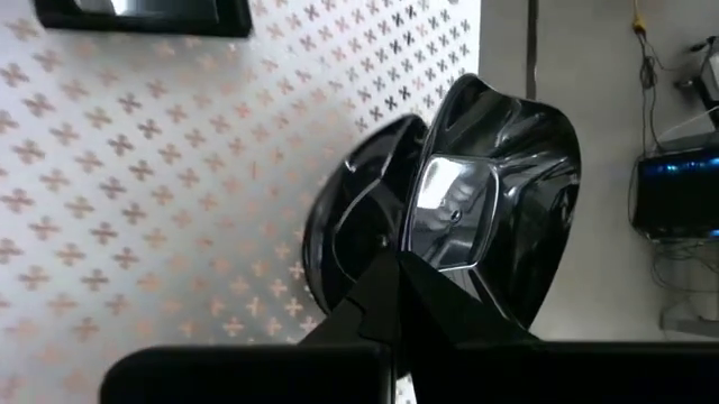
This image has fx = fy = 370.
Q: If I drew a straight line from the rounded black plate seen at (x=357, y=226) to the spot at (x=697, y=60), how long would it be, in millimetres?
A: roughly 3968 millimetres
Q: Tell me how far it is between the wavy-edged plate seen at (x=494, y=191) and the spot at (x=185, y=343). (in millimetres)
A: roughly 131 millimetres
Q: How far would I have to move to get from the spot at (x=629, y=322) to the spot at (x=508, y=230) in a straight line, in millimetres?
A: roughly 2569 millimetres
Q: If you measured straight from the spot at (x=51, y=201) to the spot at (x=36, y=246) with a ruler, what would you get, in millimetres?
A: roughly 15 millimetres
